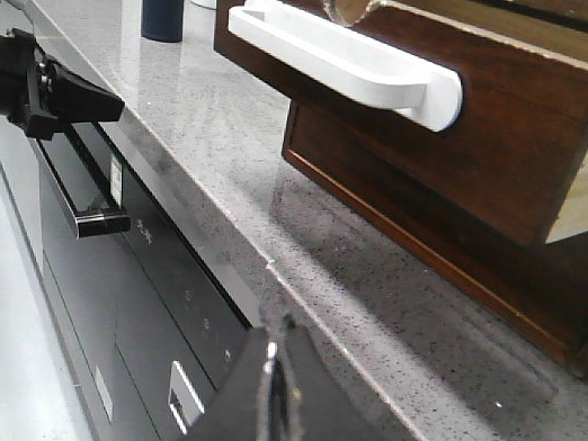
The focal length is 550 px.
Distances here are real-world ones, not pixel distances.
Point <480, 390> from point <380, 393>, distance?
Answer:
Roughly 6.3 centimetres
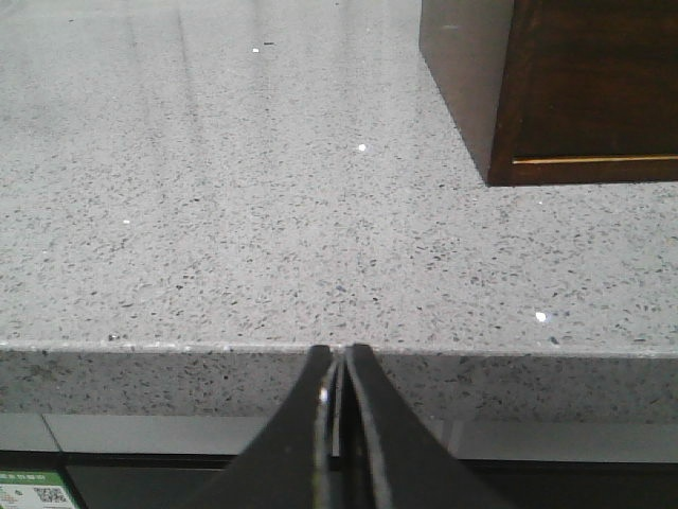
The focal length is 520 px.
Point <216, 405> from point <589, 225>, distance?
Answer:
Roughly 18.1 centimetres
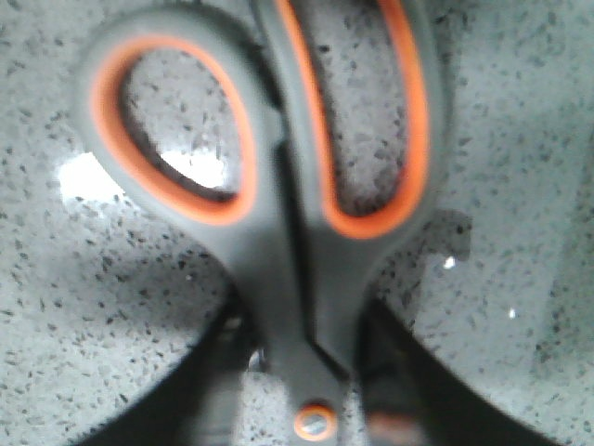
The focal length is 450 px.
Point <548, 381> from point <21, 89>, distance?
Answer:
Roughly 15.9 centimetres
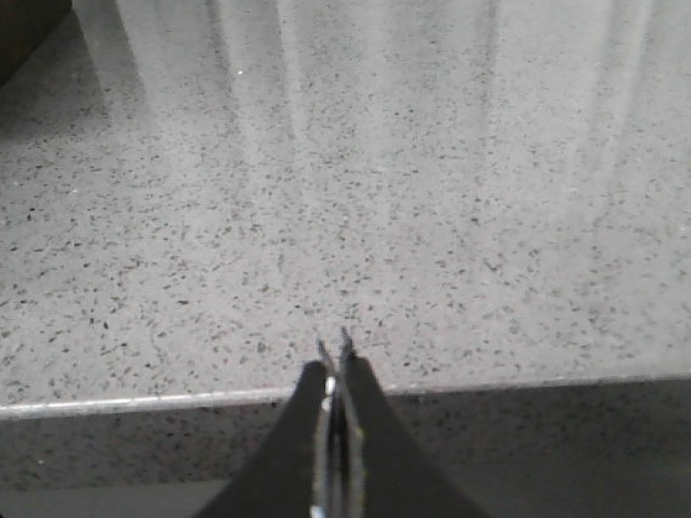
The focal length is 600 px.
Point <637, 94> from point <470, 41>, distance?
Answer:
Roughly 10.9 centimetres
